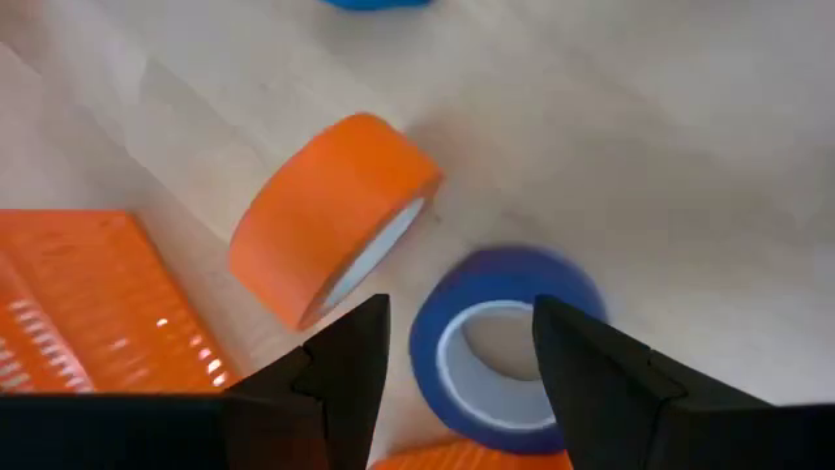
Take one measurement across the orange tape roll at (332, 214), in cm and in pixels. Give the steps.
Physical size ≈ 5.4 cm
Opposite edges: (256, 296), (401, 134)
Apparent size = √((401 - 256)² + (296 - 134)²) = 217 px
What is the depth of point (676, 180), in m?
0.117
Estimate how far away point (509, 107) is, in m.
0.127
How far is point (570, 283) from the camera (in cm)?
12.5
